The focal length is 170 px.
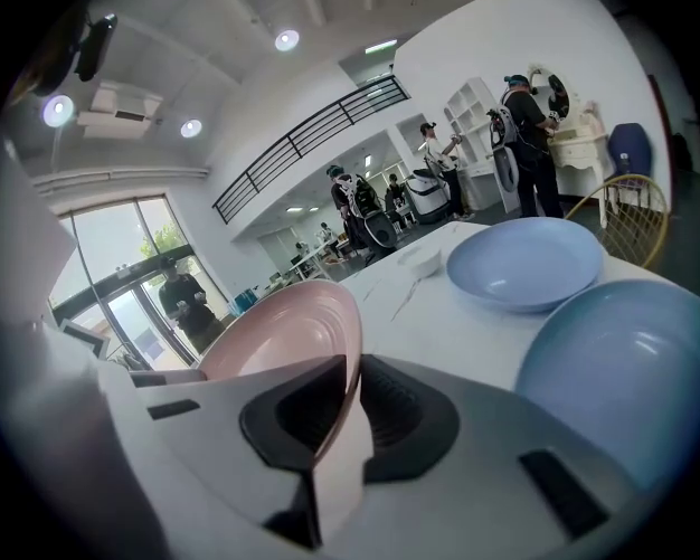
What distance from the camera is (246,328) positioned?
0.179 m

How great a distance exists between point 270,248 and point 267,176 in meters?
2.773

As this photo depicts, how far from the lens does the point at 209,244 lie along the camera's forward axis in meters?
3.714

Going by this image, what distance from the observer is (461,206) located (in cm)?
238.7

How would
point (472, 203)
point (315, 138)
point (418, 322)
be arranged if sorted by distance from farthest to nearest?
point (315, 138)
point (472, 203)
point (418, 322)

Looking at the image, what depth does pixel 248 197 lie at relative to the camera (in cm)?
406.8

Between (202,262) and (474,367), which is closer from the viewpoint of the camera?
(474,367)

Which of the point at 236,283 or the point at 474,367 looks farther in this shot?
the point at 236,283

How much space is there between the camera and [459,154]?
237.6 cm

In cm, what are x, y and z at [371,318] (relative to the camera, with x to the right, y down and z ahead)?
(4.2, 7.3, 31.8)

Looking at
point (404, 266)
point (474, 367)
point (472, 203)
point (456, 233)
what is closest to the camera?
point (474, 367)

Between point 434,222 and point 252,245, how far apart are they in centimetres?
541.1

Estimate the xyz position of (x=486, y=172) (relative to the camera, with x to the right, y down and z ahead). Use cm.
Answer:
(186.1, -145.4, 166.1)

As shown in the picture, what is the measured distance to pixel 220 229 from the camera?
13.734 ft

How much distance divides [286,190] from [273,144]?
1328 millimetres

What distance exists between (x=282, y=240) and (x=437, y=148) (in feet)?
20.406

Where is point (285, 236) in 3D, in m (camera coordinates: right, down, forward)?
(-2.689, -1.813, 6.684)

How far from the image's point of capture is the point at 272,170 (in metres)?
3.730

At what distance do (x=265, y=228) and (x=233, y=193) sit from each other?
199.9 cm

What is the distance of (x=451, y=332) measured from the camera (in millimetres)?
192

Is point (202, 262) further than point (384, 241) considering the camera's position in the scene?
Yes

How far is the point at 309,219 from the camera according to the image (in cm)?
624.5

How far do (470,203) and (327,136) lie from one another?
3544mm
